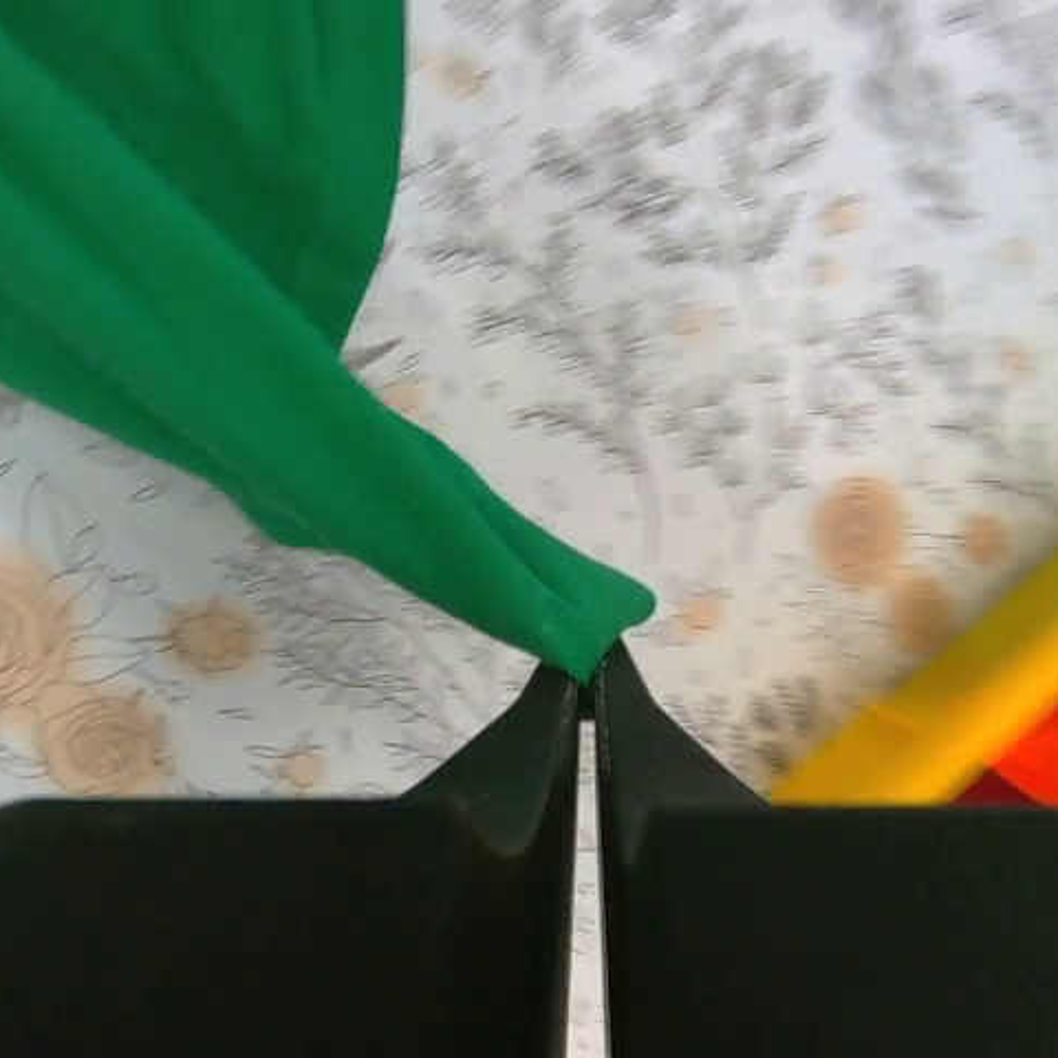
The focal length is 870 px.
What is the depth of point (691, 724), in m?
0.286
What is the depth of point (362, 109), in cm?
23.2
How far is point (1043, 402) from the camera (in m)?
0.326
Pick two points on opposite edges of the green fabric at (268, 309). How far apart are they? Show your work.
Real span ≈ 12.4 cm
Edge pixels: (182, 466), (402, 69)
Span in the image = √((402 - 182)² + (466 - 69)²) = 454 px
